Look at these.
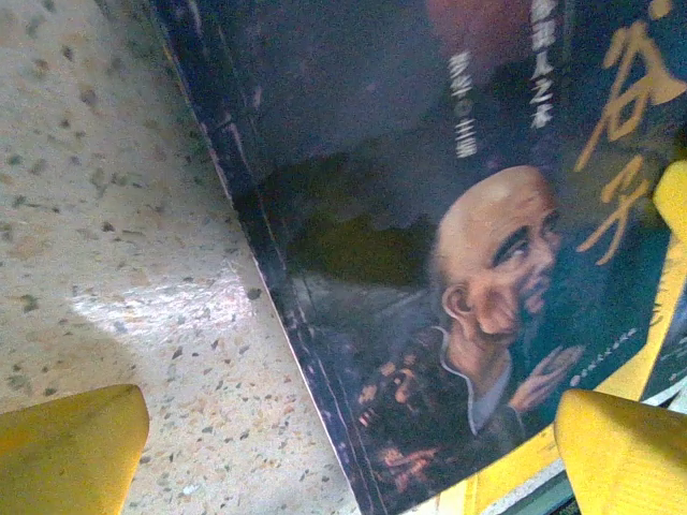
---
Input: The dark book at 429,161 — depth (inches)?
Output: 3.6 inches
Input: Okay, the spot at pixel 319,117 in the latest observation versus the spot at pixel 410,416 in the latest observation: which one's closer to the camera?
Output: the spot at pixel 319,117 in the latest observation
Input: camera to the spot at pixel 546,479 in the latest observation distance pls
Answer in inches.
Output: 11.4 inches
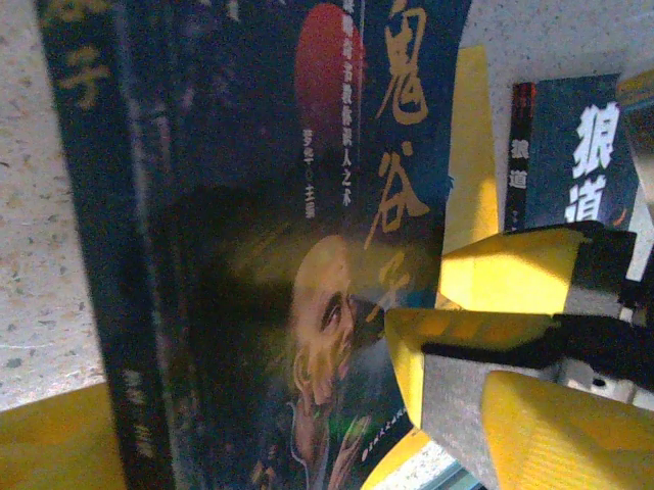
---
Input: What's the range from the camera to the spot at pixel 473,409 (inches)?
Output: 4.4 inches
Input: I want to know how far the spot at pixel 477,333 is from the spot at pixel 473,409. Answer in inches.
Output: 0.8 inches
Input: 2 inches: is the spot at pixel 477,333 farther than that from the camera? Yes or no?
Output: yes
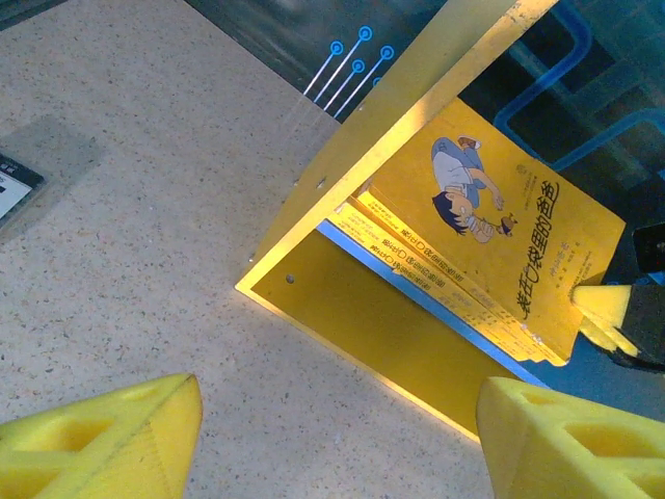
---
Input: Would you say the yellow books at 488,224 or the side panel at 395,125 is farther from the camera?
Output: the yellow books
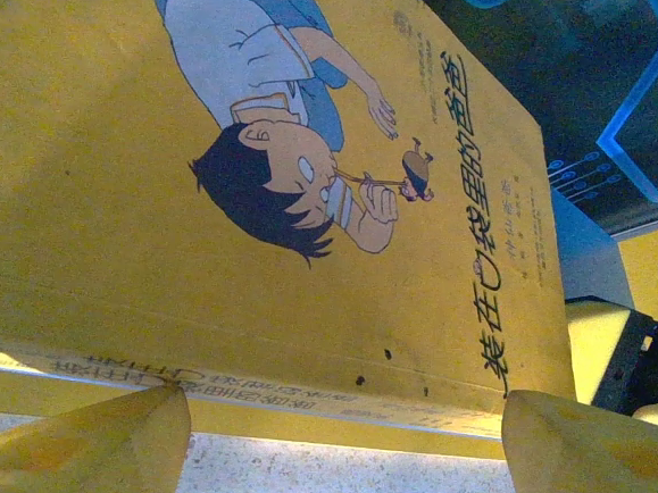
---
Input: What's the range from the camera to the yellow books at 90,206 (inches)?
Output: 2.9 inches
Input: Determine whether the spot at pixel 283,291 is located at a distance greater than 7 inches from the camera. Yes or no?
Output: no
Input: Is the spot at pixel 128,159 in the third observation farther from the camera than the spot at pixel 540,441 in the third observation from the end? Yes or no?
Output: yes
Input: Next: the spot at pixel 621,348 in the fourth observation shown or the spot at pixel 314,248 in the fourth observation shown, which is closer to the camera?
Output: the spot at pixel 314,248 in the fourth observation shown
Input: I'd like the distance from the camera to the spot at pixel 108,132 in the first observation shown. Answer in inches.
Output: 2.9 inches
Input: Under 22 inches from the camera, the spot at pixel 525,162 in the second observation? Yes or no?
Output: yes
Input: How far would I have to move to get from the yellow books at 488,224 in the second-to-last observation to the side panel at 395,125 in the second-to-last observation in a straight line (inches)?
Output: 5.3 inches
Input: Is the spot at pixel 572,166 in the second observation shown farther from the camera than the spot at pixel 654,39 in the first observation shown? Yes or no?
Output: yes
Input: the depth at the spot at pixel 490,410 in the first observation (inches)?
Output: 5.6 inches
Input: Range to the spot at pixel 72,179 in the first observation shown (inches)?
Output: 2.9 inches
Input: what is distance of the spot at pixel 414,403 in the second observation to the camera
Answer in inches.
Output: 5.0 inches
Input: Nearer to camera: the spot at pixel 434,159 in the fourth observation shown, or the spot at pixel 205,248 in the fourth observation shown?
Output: the spot at pixel 205,248 in the fourth observation shown
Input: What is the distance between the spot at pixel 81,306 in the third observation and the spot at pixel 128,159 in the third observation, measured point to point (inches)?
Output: 6.0 inches
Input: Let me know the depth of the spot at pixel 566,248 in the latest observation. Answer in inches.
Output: 13.0 inches
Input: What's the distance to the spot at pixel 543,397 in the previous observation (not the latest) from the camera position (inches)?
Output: 3.1 inches
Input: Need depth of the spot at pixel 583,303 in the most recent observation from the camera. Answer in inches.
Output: 8.6 inches
